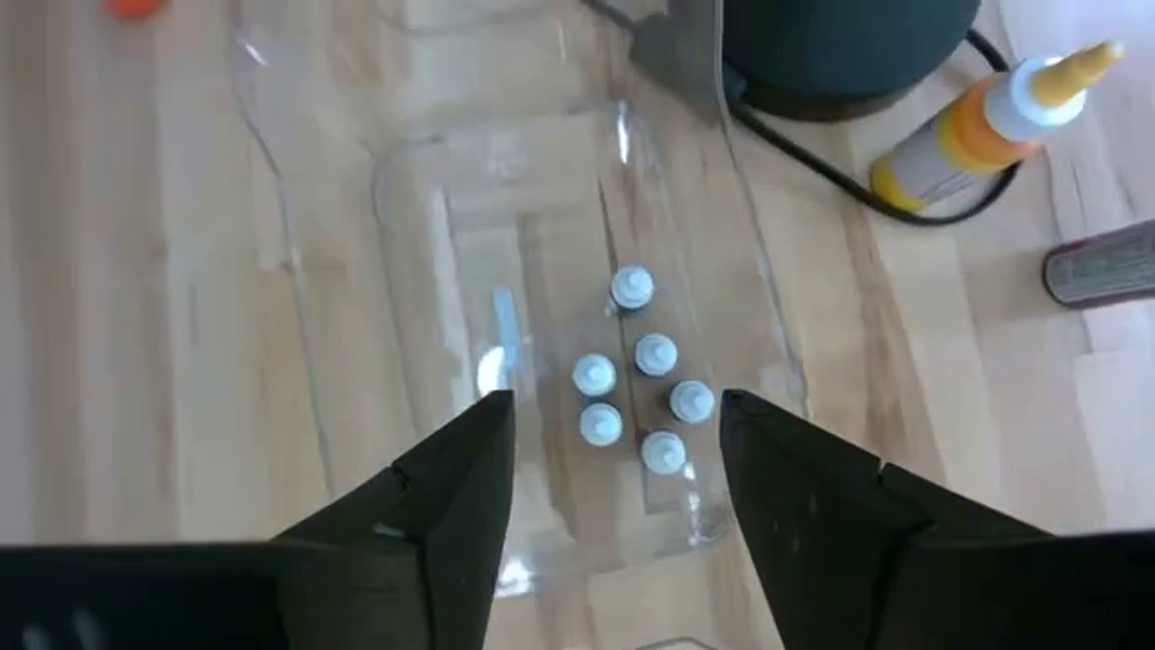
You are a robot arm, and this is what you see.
[INFO] the small bottle @ column 984, row 132 maximum length (cm): 10.5
[INFO] the small bottle @ column 984, row 132 span across (cm): 3.3
[INFO] measured depth of the small bottle @ column 984, row 132 (cm): 22.1
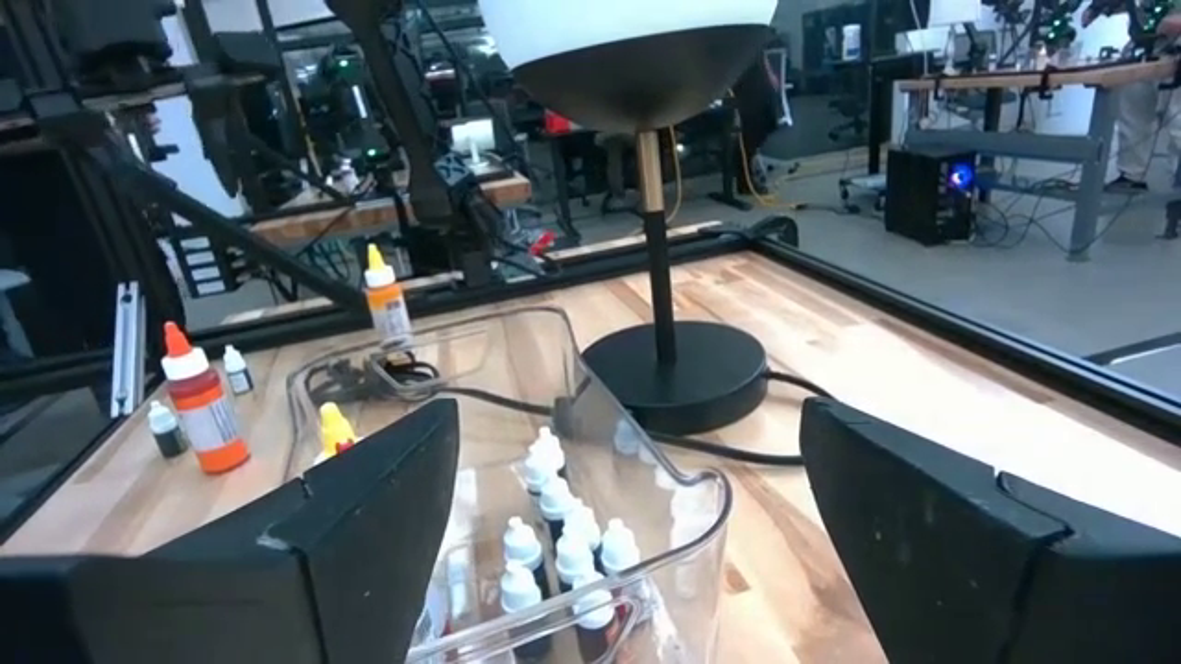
[INFO] the orange bottle @ column 194, row 380 maximum length (cm): 12.0
[INFO] measured depth of the yellow bottle @ column 382, row 292 (cm): 59.5
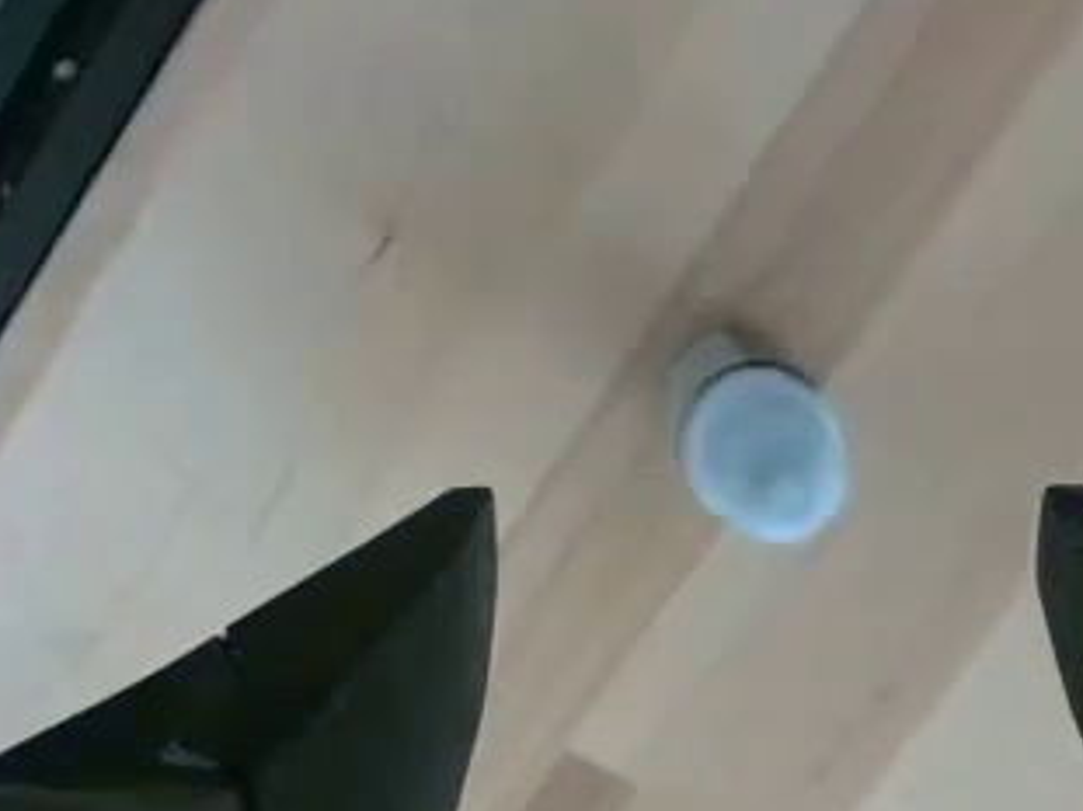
[INFO] measured depth of the small bottle @ column 757, row 426 (cm): 12.7
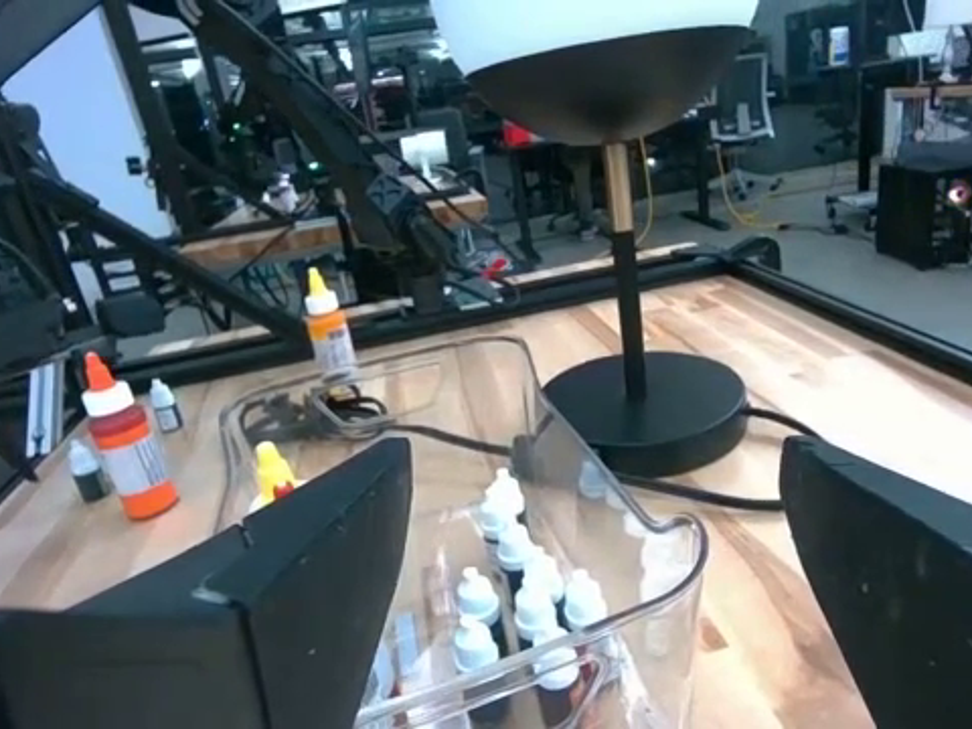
[INFO] measured depth of the orange bottle @ column 132, row 454 (cm): 44.6
